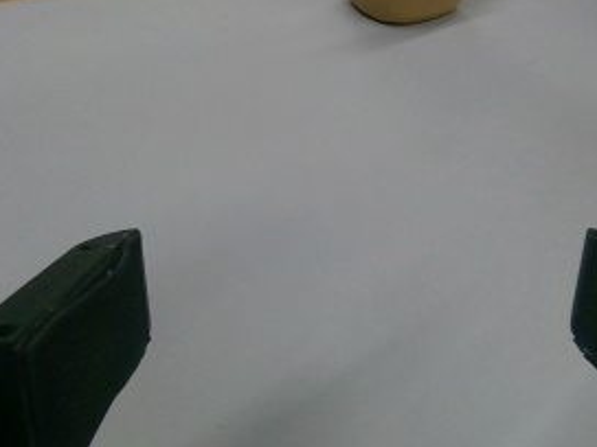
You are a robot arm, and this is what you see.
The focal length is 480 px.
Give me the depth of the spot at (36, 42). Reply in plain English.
That's 29.0 cm.

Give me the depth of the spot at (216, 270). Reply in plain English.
That's 17.5 cm.

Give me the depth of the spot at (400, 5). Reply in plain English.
That's 30.8 cm.

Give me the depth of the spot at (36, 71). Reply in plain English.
That's 26.7 cm.

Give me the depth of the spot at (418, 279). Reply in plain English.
That's 17.4 cm.

